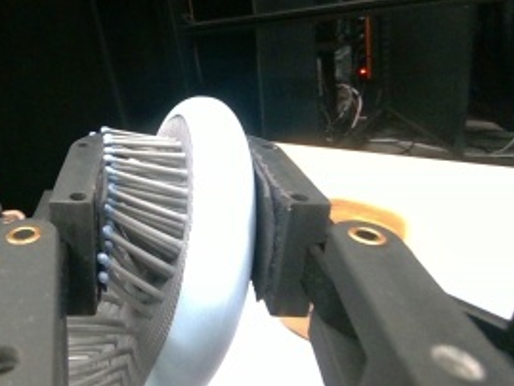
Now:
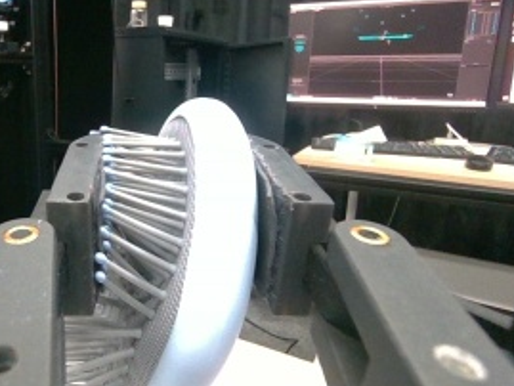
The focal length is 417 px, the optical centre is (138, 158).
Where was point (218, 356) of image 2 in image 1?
moved
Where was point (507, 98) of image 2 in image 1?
out of view
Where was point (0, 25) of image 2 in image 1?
out of view
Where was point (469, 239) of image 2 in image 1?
out of view
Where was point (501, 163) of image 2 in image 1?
out of view
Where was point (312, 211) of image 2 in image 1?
on the gripper
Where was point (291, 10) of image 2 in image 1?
out of view
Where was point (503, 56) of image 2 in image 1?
out of view
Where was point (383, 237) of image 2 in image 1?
on the gripper
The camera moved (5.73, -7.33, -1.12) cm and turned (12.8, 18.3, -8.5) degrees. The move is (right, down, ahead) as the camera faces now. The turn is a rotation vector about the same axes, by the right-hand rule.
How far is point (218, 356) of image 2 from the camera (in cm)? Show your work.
In image 1: it moved, so can't triangulate
Depth by eye ≈ 8.0 cm
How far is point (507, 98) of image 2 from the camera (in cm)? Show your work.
In image 1: out of view, so can't triangulate
Depth by eye ≈ 124.3 cm
